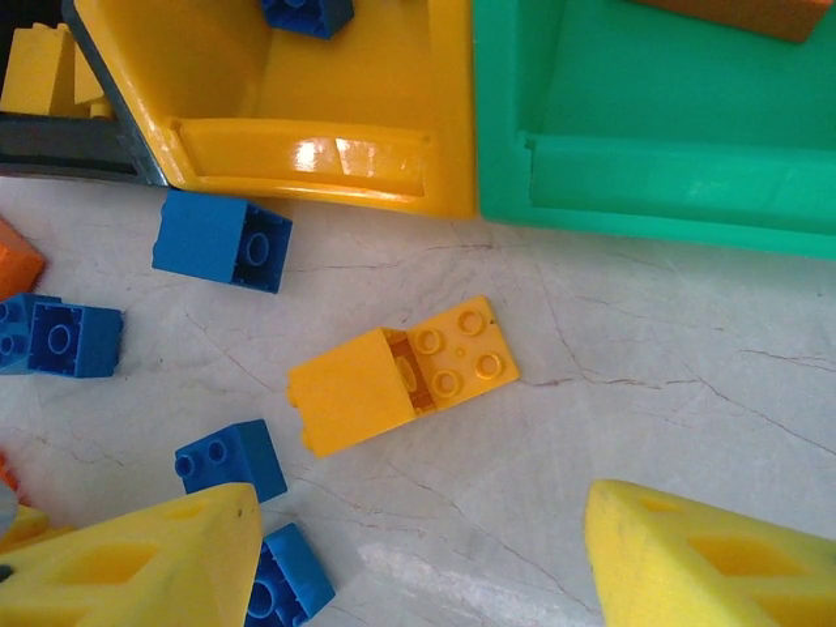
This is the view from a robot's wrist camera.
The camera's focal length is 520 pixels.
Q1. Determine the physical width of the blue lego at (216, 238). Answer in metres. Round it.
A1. I'd say 0.03 metres.

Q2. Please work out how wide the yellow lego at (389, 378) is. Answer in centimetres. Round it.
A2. 3 centimetres wide.

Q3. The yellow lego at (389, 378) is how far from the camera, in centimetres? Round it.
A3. 16 centimetres or so.

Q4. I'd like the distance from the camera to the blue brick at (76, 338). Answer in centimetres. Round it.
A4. The blue brick at (76, 338) sits about 23 centimetres away.

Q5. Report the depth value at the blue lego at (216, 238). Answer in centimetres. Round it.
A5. The depth is 19 centimetres.

